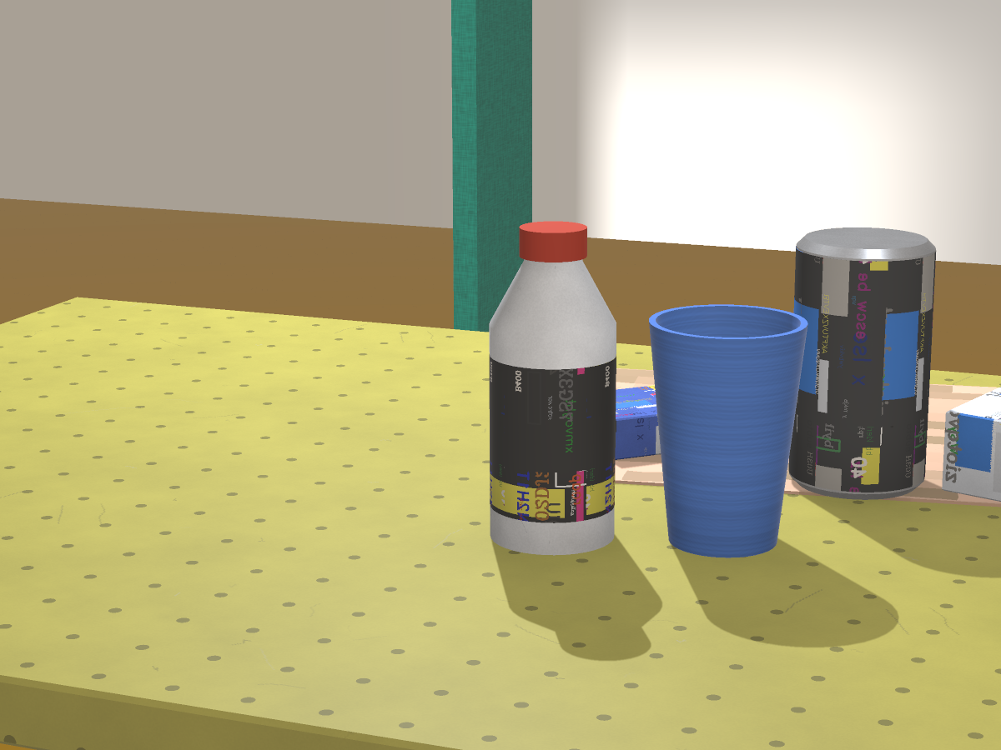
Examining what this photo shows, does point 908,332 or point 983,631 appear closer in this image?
point 983,631

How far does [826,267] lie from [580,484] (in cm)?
16.2

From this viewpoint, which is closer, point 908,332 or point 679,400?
point 679,400

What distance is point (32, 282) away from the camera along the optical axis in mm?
5310

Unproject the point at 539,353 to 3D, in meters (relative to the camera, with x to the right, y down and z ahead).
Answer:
(0.017, -0.009, 0.907)

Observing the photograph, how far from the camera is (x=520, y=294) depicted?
0.92m

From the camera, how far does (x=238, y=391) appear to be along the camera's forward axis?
1212mm

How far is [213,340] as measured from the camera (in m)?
1.34

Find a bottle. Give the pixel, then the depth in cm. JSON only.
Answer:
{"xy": [552, 401], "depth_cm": 91.2}

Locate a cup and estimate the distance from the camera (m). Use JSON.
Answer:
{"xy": [726, 422], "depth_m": 0.903}

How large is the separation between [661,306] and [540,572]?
4.14m

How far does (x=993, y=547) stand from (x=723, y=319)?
15.8 cm

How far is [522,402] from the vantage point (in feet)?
3.00

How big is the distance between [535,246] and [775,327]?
0.12 m

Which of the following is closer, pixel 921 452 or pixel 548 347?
pixel 548 347

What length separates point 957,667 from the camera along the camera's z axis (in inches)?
31.50

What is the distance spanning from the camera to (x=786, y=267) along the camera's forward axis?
5486mm

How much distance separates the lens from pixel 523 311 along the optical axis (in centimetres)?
91.2

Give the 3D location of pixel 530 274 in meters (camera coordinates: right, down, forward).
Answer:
(0.013, -0.044, 0.915)
